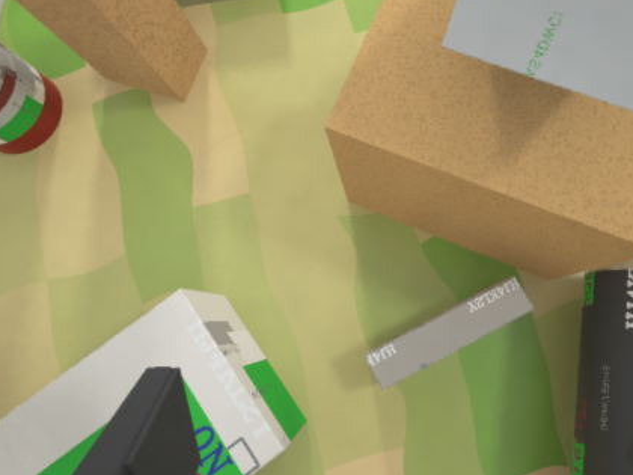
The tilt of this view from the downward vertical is 13°.
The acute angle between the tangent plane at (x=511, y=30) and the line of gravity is 38°.
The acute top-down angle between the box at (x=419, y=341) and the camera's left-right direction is 26°.
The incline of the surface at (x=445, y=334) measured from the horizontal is 0°.
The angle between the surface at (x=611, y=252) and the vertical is 0°.
